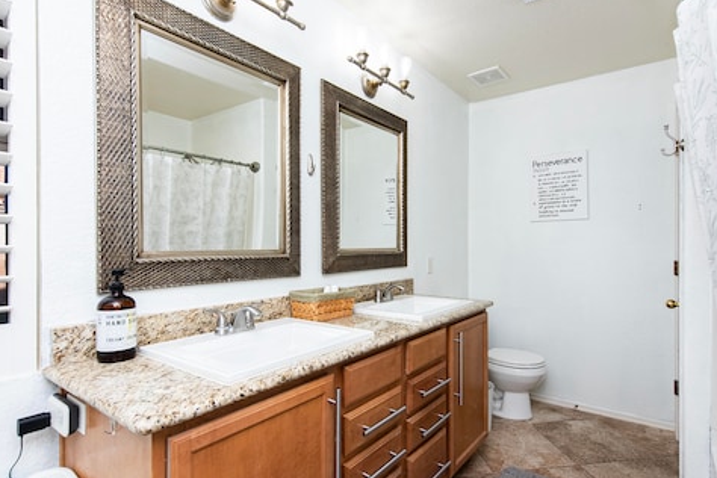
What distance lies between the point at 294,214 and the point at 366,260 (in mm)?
578

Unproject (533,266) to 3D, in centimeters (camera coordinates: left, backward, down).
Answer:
(-136, -307, 22)

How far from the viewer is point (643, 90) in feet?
8.74

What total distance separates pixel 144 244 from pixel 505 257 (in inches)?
106

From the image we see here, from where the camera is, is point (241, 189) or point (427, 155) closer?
point (241, 189)

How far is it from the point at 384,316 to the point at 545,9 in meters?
1.77

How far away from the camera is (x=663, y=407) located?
2.58 meters

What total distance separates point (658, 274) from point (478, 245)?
121 cm

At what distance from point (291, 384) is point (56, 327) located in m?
0.65

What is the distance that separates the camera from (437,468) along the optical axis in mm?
1740

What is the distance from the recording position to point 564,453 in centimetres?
226

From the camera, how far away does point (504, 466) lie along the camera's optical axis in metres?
2.12

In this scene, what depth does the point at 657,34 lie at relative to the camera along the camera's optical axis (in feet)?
7.45

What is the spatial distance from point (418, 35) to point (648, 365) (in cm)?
260

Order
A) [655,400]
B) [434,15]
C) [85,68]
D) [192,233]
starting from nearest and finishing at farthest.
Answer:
[85,68] → [192,233] → [434,15] → [655,400]

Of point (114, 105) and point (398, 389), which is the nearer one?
point (114, 105)

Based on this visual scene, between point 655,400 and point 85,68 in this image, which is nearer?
point 85,68

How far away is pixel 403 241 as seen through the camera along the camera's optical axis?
8.02 ft

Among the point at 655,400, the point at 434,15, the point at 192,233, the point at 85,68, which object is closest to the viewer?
the point at 85,68

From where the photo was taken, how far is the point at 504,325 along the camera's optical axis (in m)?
3.17

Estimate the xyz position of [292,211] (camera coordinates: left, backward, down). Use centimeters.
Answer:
(29, -173, -12)

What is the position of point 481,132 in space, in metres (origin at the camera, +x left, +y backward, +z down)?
(-1.03, -3.29, -0.88)

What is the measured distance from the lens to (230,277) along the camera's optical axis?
1.49 m
